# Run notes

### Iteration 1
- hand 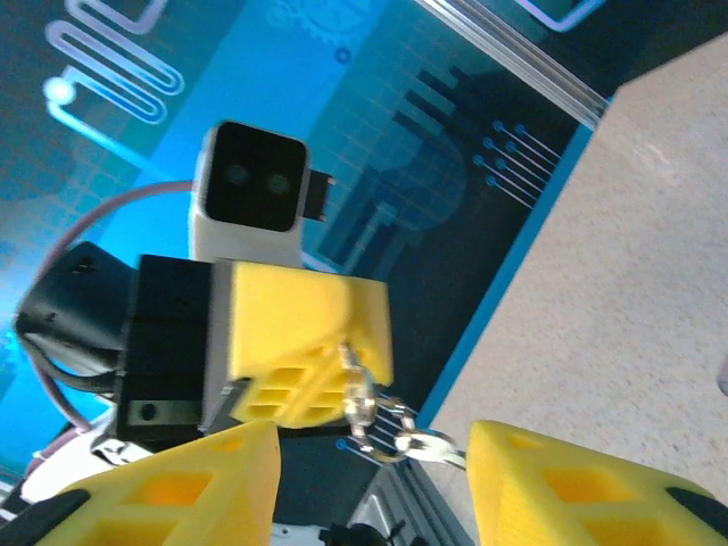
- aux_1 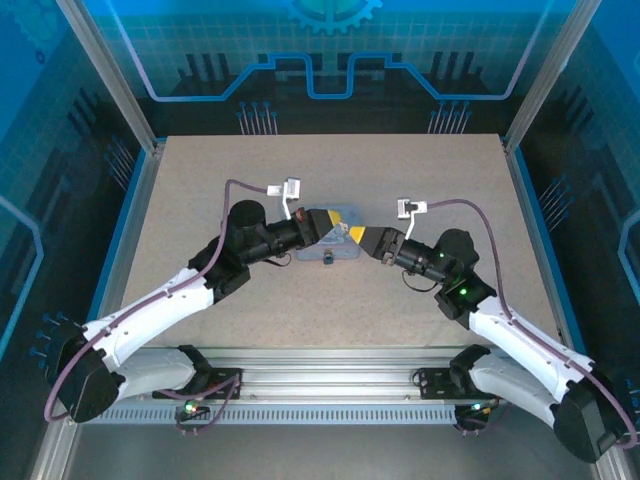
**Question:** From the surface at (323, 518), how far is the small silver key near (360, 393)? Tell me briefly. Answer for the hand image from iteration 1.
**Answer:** About 74.4 cm apart.


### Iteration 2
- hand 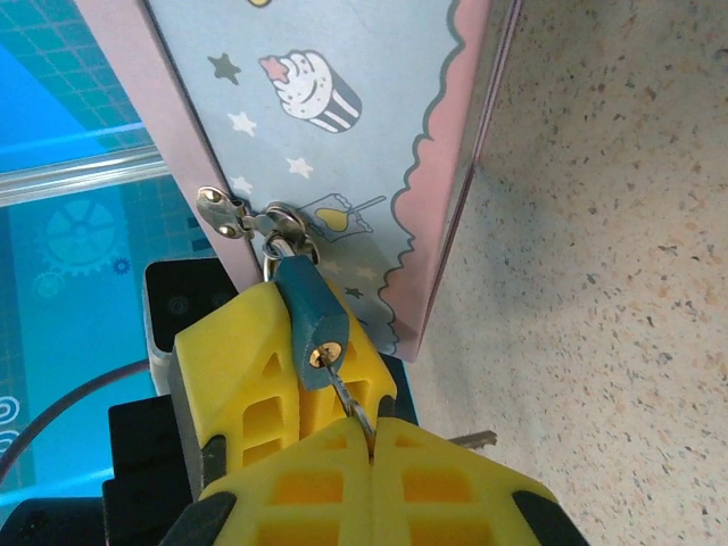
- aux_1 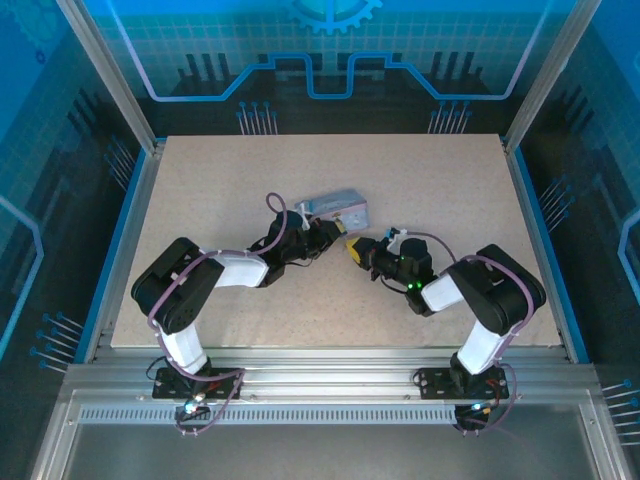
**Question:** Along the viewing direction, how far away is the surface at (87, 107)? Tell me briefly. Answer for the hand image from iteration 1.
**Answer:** 68.1 cm from the camera.

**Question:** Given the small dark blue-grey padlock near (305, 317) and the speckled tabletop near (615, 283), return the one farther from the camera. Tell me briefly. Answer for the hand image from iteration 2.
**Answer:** I'd go with the speckled tabletop.

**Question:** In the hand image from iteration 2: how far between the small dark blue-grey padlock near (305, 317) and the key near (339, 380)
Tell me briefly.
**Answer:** Estimated: 1.9 cm.

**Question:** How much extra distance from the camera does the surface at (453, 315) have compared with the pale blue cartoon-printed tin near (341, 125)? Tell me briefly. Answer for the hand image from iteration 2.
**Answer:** My estimate is 27.0 cm.

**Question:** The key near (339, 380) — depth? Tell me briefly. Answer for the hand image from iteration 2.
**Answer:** I'd estimate 10.7 cm.

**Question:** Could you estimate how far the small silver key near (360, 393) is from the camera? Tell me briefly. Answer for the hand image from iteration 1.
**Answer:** I'd estimate 13.6 cm.

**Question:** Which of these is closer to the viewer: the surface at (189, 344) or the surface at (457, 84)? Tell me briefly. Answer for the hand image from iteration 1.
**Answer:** The surface at (189, 344).

